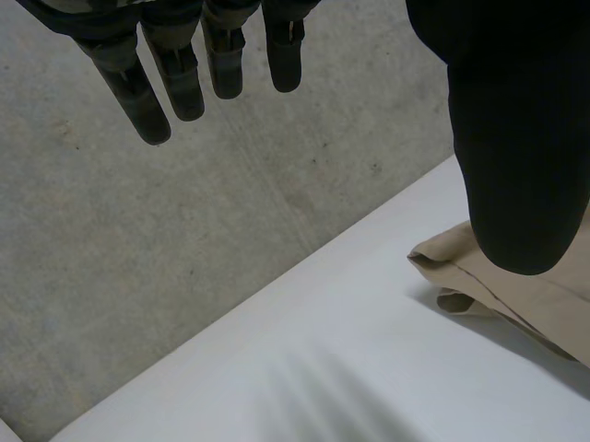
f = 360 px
What's the distance to the point at (124, 147) from the camera position?
Answer: The camera is 603 mm from the point at (124, 147).
Could you estimate how far the point at (344, 78) is from the camera?
Answer: The depth is 720 mm.
Quick one: depth of the point at (182, 217)?
Answer: Estimated at 639 mm.
Give the 3D distance separating the point at (404, 201) and the point at (124, 147).
Answer: That's roughly 513 mm.
How far is the point at (435, 222) from me, looking through this camera?
Answer: Depth: 537 mm.
Which one is deeper in the image, the point at (423, 179) or the point at (231, 118)?
Answer: The point at (423, 179) is the farther one.
Give the depth of the point at (404, 201) relative to the camera.
Answer: About 702 mm from the camera.
